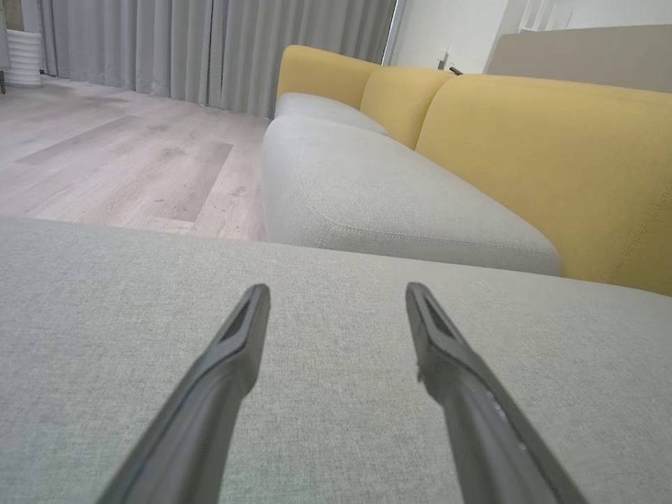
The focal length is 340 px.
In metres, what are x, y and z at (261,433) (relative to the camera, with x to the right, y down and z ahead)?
(-0.036, 0.088, 0.161)

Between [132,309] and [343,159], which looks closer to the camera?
[132,309]

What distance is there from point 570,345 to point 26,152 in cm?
187.8

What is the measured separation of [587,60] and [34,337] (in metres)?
1.543

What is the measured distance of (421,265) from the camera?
0.393 meters

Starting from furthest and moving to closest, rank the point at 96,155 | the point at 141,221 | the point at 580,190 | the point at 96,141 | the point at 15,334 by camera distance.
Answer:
the point at 96,141 → the point at 96,155 → the point at 141,221 → the point at 580,190 → the point at 15,334

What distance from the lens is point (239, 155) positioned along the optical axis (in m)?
2.006

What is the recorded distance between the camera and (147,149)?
68.06 inches

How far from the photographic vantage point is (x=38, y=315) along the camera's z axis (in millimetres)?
199

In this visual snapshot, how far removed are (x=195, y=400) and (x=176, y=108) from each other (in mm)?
3308

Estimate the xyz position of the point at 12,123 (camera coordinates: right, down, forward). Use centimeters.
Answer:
(-160.1, -63.9, 163.6)

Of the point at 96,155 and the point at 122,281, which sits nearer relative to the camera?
the point at 122,281

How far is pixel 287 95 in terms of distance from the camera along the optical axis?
2.350 m

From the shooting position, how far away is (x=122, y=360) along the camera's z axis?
18.2cm

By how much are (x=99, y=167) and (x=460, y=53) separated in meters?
1.932

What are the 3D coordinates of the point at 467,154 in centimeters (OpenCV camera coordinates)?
(45.4, -33.8, 119.3)

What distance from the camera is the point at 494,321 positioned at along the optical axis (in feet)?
0.974

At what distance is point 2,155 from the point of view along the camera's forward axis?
1.285 metres

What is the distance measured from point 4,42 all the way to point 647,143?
10.256 ft

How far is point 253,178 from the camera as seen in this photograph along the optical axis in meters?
1.700

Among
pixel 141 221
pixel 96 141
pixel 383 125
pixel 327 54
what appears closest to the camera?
pixel 141 221

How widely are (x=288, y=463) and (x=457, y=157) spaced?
1.274 metres

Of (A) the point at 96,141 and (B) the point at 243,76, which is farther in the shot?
(B) the point at 243,76
